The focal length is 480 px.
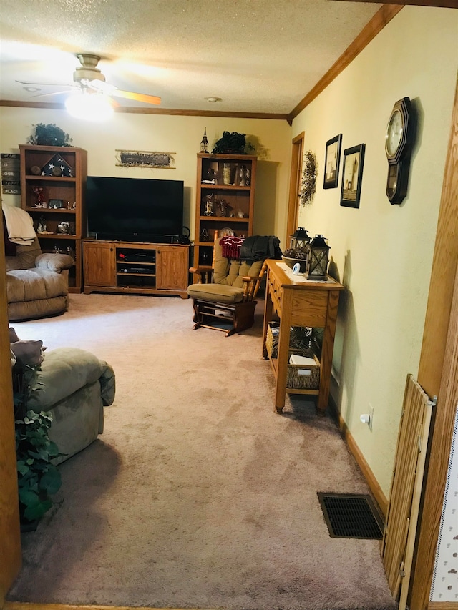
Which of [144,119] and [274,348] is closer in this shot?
[274,348]

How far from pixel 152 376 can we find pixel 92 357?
1.14m

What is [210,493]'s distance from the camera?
233 centimetres

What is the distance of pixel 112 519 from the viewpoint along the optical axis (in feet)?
6.97

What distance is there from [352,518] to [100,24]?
3.38 metres

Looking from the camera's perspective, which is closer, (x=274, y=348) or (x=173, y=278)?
(x=274, y=348)

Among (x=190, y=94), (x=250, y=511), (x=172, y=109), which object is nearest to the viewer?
(x=250, y=511)

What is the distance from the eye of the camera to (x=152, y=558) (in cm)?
190

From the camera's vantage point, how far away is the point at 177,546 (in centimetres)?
197

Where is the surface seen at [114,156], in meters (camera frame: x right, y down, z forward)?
(-1.59, -2.07, 6.76)

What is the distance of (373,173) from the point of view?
2734 millimetres

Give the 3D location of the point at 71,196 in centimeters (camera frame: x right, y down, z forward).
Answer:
(-222, -153, 682)

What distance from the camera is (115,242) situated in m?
6.49

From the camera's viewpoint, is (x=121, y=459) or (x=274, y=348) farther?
(x=274, y=348)

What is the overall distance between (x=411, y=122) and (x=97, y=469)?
224cm

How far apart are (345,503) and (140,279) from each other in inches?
200

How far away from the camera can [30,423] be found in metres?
2.04

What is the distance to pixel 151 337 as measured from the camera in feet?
15.6

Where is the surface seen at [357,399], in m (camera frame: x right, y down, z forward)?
(0.75, 0.55, 2.82)

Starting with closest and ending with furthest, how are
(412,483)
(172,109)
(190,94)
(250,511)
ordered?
(412,483) < (250,511) < (190,94) < (172,109)

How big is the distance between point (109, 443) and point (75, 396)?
0.39m

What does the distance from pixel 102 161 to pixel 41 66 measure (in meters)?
2.30

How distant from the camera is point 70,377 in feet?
8.00
